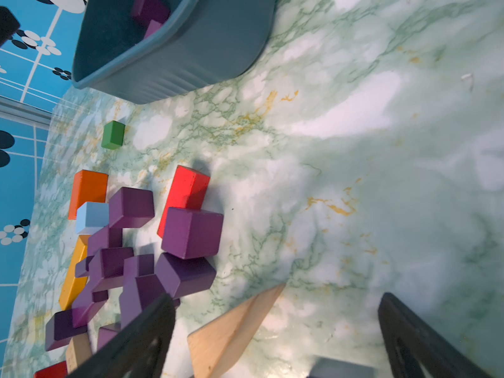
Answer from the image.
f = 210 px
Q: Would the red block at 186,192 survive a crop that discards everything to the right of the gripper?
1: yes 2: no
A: 1
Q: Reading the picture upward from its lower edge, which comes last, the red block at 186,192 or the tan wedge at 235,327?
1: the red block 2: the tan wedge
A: 1
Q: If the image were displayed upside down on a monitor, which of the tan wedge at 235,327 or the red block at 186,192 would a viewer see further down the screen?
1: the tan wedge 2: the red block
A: 2
